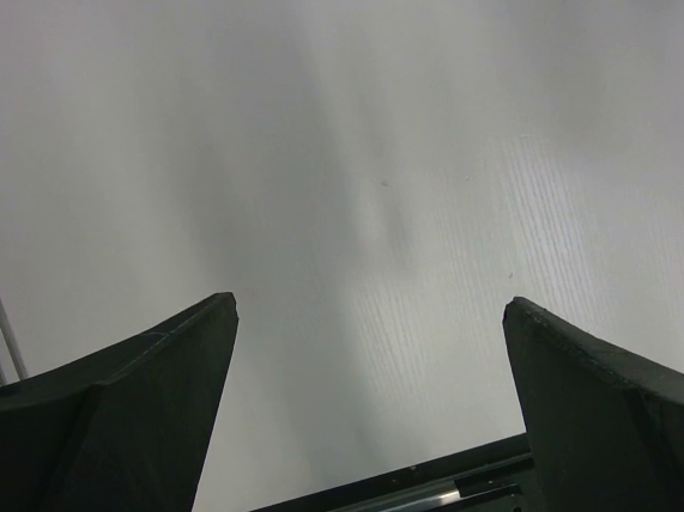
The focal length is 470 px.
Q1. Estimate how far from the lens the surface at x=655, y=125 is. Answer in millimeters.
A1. Roughly 339 mm.

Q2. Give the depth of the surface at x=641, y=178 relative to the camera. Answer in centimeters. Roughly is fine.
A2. 34 cm.

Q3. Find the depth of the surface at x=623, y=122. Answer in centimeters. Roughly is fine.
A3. About 34 cm.

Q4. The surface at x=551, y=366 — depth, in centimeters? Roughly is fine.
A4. The camera is 11 cm from the surface at x=551, y=366.

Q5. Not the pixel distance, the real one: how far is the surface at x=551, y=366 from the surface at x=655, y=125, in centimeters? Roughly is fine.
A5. The distance is about 32 cm.

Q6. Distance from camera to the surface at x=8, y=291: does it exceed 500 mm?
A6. no

